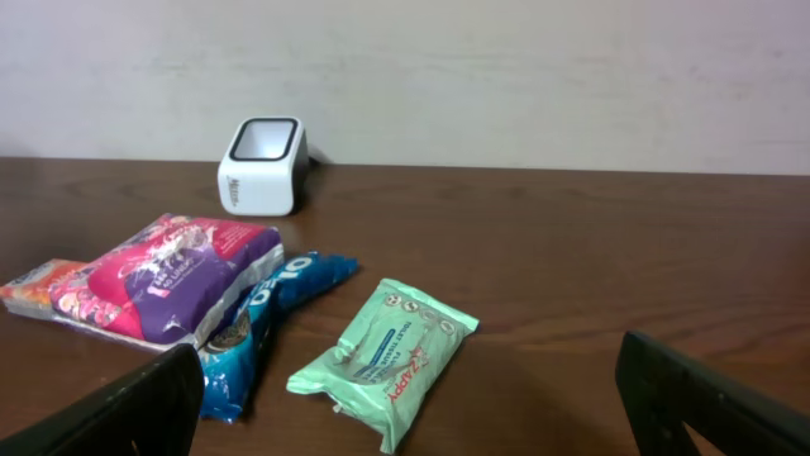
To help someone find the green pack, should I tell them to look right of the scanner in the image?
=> yes
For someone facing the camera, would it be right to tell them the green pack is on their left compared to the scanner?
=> yes
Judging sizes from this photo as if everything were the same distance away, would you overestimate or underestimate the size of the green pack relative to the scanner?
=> overestimate
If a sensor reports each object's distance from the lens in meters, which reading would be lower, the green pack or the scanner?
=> the green pack
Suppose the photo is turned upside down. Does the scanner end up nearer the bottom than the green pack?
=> yes
